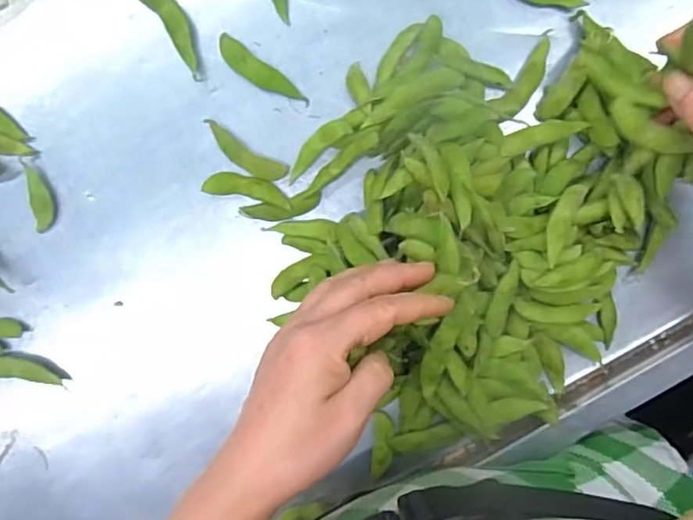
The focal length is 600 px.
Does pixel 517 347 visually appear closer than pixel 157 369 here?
Yes

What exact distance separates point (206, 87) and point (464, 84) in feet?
0.557

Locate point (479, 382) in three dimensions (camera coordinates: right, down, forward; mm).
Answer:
(87, 80, 386)

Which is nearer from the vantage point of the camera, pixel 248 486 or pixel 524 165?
pixel 248 486

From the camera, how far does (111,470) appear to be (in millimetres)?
436

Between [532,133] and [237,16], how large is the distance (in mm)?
205

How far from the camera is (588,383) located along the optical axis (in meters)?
0.411

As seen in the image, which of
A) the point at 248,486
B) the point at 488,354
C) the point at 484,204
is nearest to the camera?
the point at 248,486

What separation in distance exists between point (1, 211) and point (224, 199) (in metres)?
0.152

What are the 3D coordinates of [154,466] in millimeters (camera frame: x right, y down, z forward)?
(-134, 145, 431)

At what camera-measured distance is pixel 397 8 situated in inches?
15.40

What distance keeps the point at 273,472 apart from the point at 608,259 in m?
0.243

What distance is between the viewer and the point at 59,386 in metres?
0.431

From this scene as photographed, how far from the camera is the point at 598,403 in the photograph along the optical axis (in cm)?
39.2

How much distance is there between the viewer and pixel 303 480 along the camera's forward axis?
0.901 feet

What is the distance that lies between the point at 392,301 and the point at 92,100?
25.4 centimetres

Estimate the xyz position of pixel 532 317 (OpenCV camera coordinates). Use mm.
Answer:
(120, 37, 380)

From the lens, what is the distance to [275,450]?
271 millimetres

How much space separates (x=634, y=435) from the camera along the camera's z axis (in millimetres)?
412

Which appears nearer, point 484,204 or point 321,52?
point 484,204

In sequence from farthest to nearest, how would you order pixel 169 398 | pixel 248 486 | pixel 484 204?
pixel 169 398, pixel 484 204, pixel 248 486

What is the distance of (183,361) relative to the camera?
42.4 centimetres

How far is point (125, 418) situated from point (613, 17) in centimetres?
43.3
